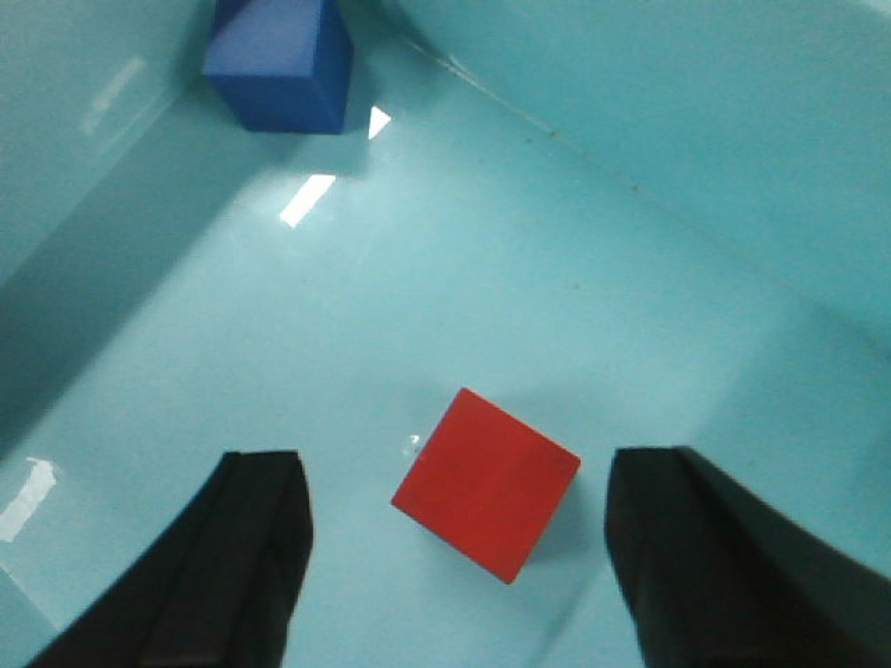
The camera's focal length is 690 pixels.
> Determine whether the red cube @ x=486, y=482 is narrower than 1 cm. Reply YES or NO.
NO
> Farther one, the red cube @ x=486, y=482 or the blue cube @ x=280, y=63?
Farther: the blue cube
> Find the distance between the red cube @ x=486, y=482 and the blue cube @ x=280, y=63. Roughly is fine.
Roughly 14 cm.
